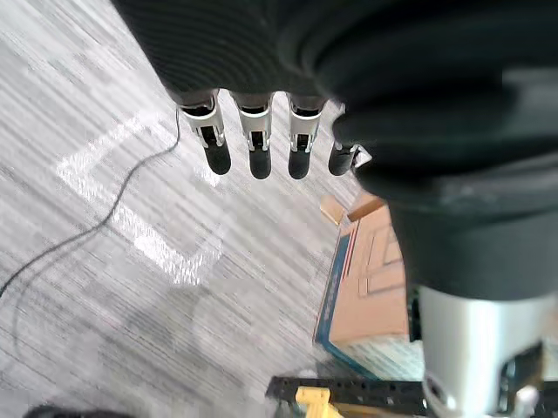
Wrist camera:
**Question:** Is the spot at (153, 43) less than 30 mm away from where the picture was taken?
[A] No
[B] Yes
**Answer:** [A]

**Question:** Find the depth of the spot at (217, 380).
[A] 890 mm
[B] 566 mm
**Answer:** [B]

**Question:** What's the z-distance of the spot at (94, 214) from the camera?
[A] 571 mm
[B] 878 mm
[C] 1350 mm
[D] 371 mm
**Answer:** [A]

**Question:** What's the distance to the spot at (276, 225) from the camera position?
[A] 435 mm
[B] 114 mm
[C] 849 mm
[D] 223 mm
**Answer:** [C]

